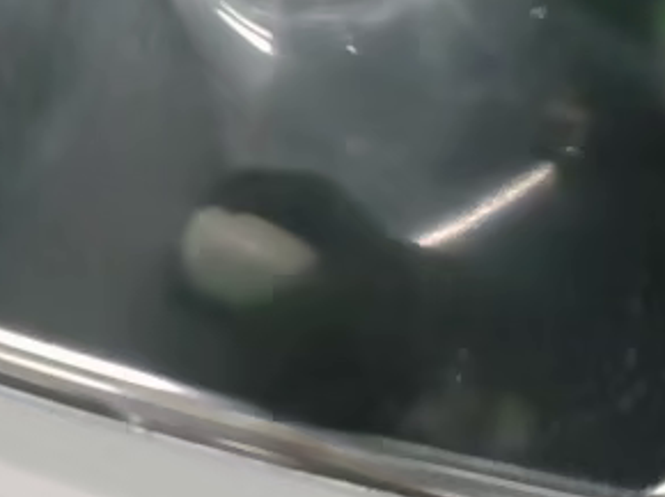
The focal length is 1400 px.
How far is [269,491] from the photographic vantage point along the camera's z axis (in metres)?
0.160

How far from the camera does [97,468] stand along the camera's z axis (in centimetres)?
16.5

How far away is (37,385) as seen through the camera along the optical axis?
6.02 inches

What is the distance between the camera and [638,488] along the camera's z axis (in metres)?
0.140

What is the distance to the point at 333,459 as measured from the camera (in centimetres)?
14.3

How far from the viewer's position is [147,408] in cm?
14.8

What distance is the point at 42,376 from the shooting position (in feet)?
0.500

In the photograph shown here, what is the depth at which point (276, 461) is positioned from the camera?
145 mm
